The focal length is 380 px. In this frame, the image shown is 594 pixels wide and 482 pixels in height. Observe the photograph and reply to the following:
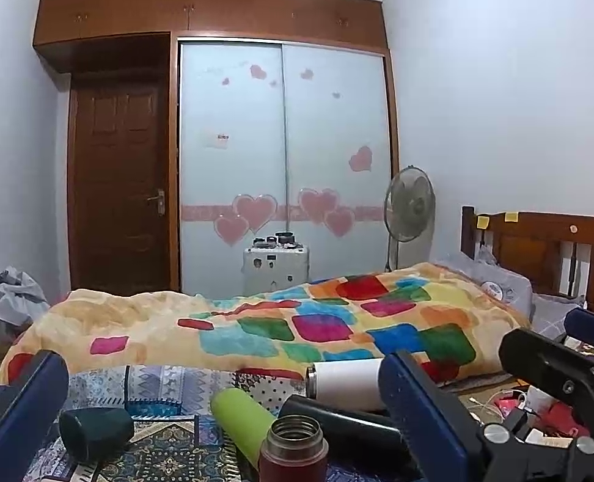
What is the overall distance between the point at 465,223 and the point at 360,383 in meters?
1.585

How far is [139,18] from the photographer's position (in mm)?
2035

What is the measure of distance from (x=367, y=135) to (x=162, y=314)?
199.3cm

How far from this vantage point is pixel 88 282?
2.685 meters

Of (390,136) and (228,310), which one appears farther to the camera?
(390,136)

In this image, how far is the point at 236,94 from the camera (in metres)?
2.303

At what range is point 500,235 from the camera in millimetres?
1598

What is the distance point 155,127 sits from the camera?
2.721 meters

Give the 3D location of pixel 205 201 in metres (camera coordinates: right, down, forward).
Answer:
(-0.575, -0.253, 2.311)

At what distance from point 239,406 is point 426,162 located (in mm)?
2135

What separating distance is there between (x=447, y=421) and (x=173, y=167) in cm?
232.0

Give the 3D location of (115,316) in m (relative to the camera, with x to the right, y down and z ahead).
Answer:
(-0.487, 0.209, 0.924)

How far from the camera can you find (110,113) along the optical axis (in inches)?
103.40

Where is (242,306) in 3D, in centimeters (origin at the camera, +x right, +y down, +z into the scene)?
(-18.4, 22.6, 127.9)

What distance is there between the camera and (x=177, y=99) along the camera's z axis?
219.1cm

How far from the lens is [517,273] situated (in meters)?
1.357

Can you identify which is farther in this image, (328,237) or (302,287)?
(328,237)

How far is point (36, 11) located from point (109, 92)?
952 mm

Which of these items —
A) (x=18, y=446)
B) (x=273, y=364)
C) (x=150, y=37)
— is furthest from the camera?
(x=150, y=37)

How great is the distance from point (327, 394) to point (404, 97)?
2359 mm

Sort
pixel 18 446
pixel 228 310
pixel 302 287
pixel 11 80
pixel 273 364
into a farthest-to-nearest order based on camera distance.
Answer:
pixel 11 80
pixel 302 287
pixel 228 310
pixel 273 364
pixel 18 446

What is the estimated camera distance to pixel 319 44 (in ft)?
7.793

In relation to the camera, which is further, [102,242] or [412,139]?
[102,242]
